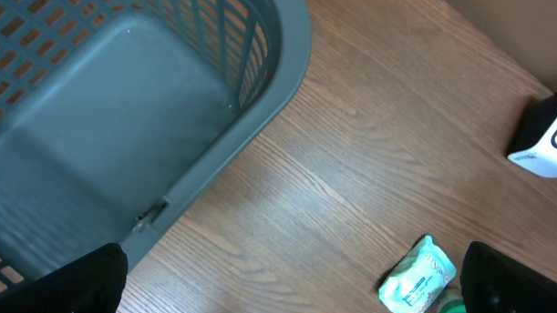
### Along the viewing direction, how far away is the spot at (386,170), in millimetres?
about 475 millimetres

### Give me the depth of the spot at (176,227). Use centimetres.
about 44 centimetres

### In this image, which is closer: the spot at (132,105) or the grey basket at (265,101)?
the grey basket at (265,101)

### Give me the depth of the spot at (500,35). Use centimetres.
about 50 centimetres

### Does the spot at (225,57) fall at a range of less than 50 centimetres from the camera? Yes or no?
yes

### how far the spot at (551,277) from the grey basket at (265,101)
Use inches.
about 24 inches

